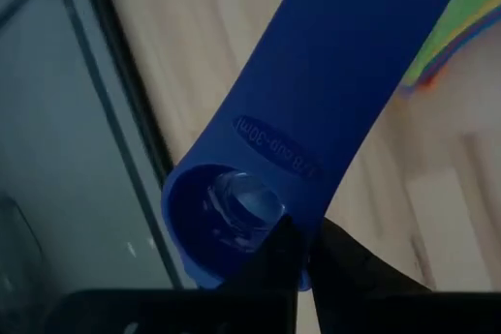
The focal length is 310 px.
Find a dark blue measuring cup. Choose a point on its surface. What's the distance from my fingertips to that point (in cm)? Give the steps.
Where the fingertips would meet: pixel (308, 231), depth ≈ 11.0 cm
Dark blue measuring cup: pixel (305, 106), depth ≈ 8.2 cm
Forward = object depth − fingertip depth = 8.2 − 11.0 = -2.8 cm
Right of the fingertips ≈ -0.3 cm
Down from the fingertips ≈ -3.7 cm
Total distance = √(forward² + right² + down²) = √((-2.8)² + (-0.3)² + (-3.7)²) = 4.6 cm
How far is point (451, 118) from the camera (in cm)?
26.1
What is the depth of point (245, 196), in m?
0.11
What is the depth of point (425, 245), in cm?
28.9
